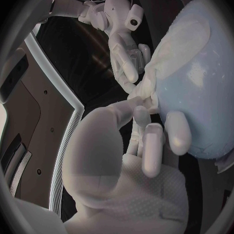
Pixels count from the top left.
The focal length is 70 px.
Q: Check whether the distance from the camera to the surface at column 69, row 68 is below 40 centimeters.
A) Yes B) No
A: B) No
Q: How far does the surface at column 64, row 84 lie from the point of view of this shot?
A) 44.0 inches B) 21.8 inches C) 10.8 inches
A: A) 44.0 inches
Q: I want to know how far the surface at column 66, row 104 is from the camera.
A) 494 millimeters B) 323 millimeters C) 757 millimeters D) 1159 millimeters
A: D) 1159 millimeters
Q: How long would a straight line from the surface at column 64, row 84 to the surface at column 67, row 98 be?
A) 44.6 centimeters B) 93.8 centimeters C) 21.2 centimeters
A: C) 21.2 centimeters
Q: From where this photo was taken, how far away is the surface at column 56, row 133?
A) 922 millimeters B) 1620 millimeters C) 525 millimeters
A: A) 922 millimeters
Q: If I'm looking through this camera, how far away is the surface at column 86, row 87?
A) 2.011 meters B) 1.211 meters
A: B) 1.211 meters
